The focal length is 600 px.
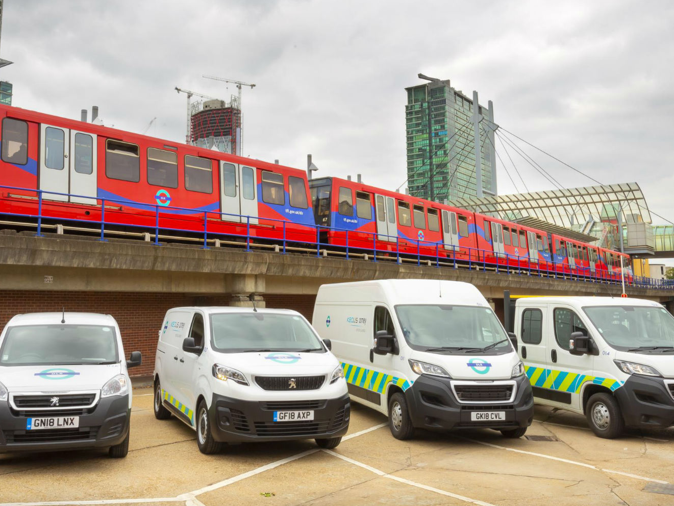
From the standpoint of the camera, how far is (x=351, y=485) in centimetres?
627

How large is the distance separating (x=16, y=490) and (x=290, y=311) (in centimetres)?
409

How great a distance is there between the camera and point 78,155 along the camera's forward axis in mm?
13882

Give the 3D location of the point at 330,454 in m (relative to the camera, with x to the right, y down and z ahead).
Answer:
(-0.09, 2.56, 7.63)

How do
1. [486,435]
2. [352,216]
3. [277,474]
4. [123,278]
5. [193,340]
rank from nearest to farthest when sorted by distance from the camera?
[277,474], [193,340], [486,435], [123,278], [352,216]

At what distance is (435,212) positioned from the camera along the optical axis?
85.7ft

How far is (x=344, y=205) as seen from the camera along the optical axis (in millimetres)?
20739

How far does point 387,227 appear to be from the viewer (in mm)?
22673

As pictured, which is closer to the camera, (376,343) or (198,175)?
(376,343)

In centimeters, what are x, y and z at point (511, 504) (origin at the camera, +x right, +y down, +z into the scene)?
(163, 236, 564)

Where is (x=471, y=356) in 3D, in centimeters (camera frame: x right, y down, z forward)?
(190, 145, 849)

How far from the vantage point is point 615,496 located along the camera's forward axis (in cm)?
603

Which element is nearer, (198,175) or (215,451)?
(215,451)

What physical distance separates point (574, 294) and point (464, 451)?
31.2 metres

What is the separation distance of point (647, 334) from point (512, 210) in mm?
60770

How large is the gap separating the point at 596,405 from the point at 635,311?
1.75 meters

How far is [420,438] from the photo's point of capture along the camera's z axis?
883 cm

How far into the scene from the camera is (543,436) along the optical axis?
9.29 meters

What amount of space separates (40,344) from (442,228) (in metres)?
21.1

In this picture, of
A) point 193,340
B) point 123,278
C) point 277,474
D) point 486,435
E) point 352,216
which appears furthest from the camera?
point 352,216

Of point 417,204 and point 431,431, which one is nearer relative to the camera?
point 431,431

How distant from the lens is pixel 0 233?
11601 millimetres

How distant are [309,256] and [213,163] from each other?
3.86m
